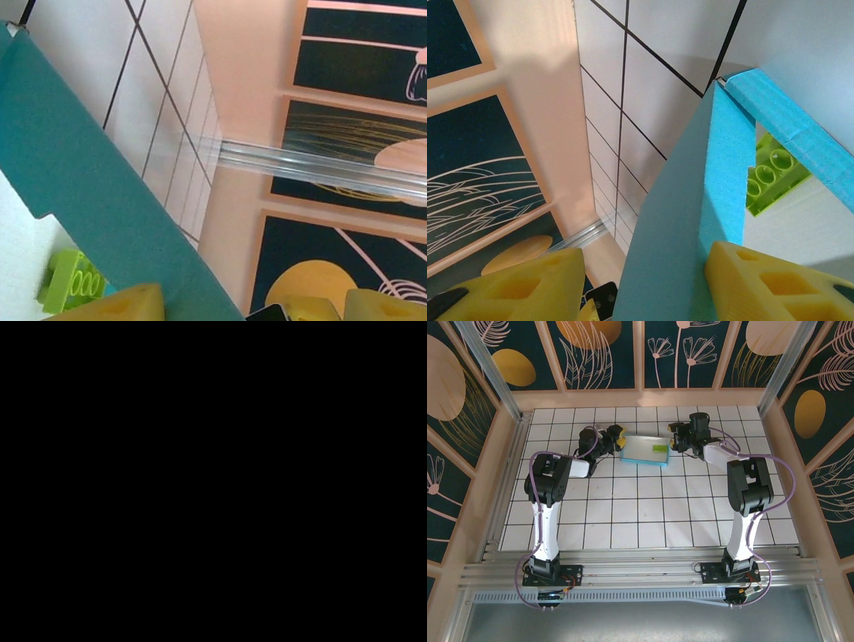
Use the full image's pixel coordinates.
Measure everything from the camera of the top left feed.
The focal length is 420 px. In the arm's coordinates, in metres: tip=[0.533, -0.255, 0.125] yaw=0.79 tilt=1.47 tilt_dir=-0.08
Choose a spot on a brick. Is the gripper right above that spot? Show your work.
Brick: at (69, 281)
Where the gripper would land: (208, 298)
Error right in the image ≈ -0.018 m
Error up in the image ≈ -0.126 m (measured parallel to the ground, though from here the point appears above the landing spot)
Image right, in the arm's axes = (cos(yaw), sin(yaw)) = (cos(0.79), sin(0.79)) = (0.704, 0.710)
Image up, in the arm's axes = (-sin(yaw), cos(yaw)) = (-0.710, 0.704)
Move = error right × image right + error up × image up = -0.018 × (0.704, 0.710) + (-0.126) × (-0.710, 0.704) = (0.077, -0.101) m
New position = tip + move = (0.533, -0.255) + (0.077, -0.101) = (0.610, -0.356) m
Distance to move = √(0.077² + (-0.101)²) = 0.127 m
Lined up (within 0.02 m)? 0.127 ≥ 0.02, so no
